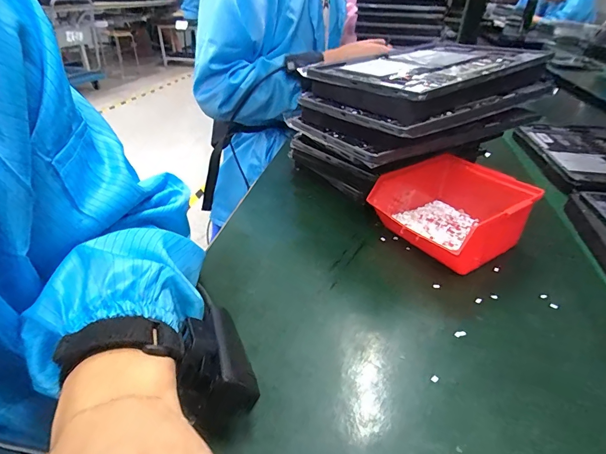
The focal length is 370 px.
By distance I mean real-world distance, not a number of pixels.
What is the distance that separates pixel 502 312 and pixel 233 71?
0.58 meters

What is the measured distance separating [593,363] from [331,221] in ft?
0.98

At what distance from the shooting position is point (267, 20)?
0.67 metres

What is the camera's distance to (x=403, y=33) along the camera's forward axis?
1.09 m

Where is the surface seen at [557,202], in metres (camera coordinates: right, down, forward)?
(0.340, -0.032, 0.497)

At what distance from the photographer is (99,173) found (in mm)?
271

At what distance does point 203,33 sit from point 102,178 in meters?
0.49

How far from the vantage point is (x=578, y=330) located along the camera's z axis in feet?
1.00

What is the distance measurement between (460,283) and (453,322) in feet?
0.19

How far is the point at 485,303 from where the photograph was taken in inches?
13.12

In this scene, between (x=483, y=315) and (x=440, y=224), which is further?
(x=440, y=224)

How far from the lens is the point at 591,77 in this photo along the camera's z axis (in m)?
1.53

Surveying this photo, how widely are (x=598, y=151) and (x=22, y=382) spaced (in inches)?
32.13

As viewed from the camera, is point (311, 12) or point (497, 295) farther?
point (311, 12)

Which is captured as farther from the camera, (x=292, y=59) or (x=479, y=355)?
(x=292, y=59)

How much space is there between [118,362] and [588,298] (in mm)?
381

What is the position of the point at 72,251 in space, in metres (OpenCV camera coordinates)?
(-0.152, 0.016, 0.245)

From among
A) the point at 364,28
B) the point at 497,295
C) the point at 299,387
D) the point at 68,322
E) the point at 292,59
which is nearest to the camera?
the point at 68,322

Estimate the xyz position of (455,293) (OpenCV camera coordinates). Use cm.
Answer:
(14.1, 6.1, 34.4)

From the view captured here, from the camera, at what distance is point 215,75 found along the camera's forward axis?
0.67 m

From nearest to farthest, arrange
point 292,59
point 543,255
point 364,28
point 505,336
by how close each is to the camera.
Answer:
point 505,336 < point 543,255 < point 292,59 < point 364,28

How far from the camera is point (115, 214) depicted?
27.3cm

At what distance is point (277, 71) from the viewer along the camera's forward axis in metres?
0.68
